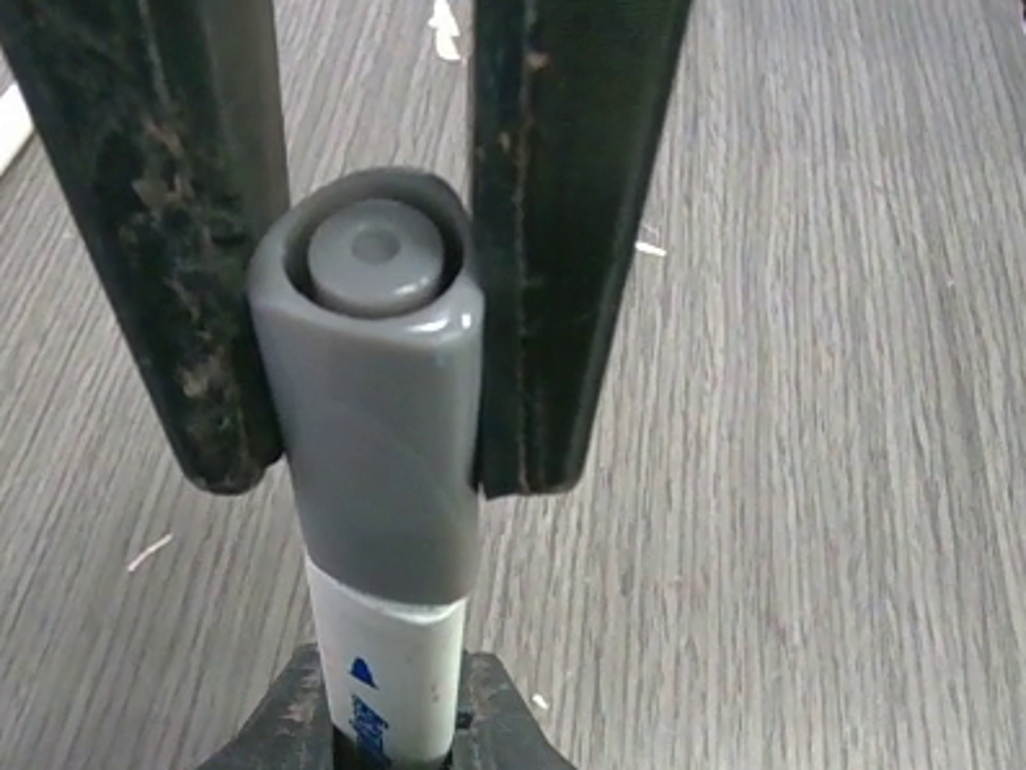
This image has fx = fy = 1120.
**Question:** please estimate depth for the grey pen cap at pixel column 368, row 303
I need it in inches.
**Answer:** 2.3 inches.

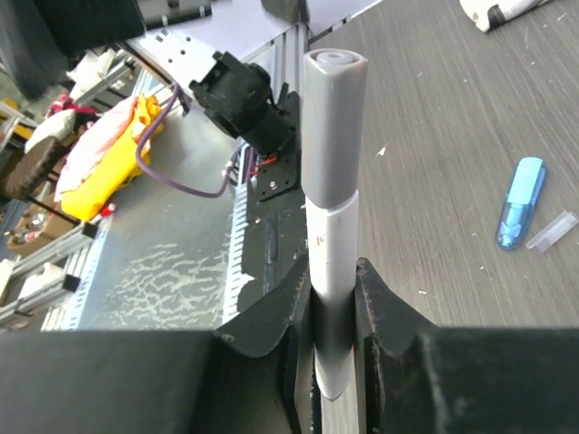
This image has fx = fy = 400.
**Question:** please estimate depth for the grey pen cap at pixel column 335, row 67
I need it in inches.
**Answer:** 2.8 inches.

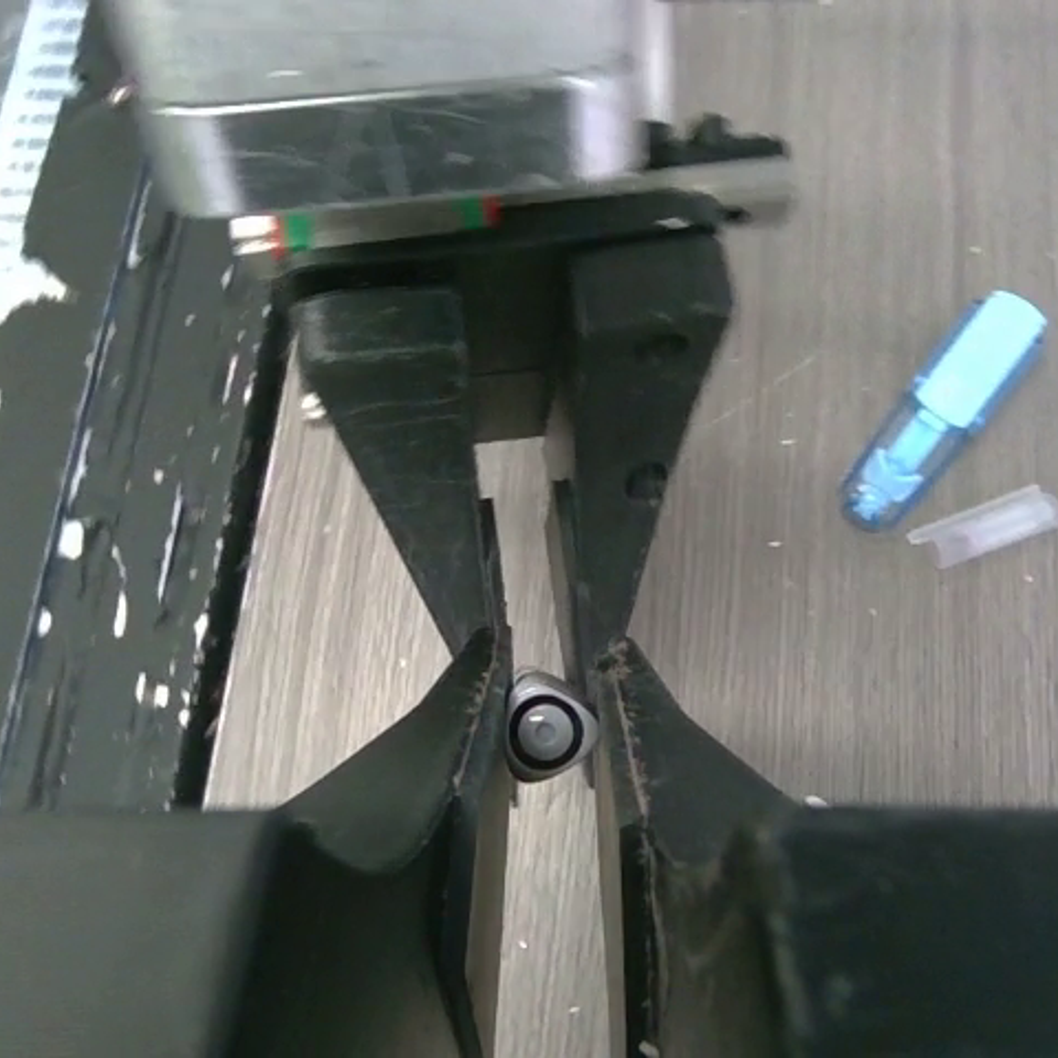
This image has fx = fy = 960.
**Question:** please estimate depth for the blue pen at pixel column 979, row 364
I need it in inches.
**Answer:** 11.7 inches.

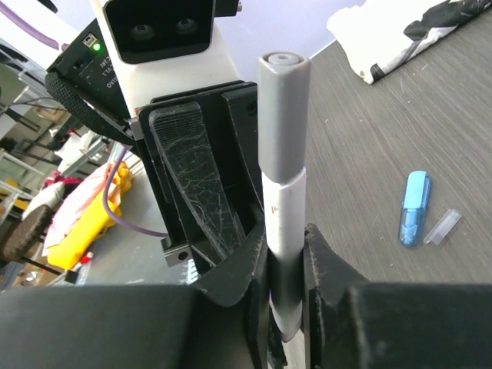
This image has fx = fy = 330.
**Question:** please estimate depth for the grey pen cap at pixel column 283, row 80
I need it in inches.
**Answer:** 2.9 inches.

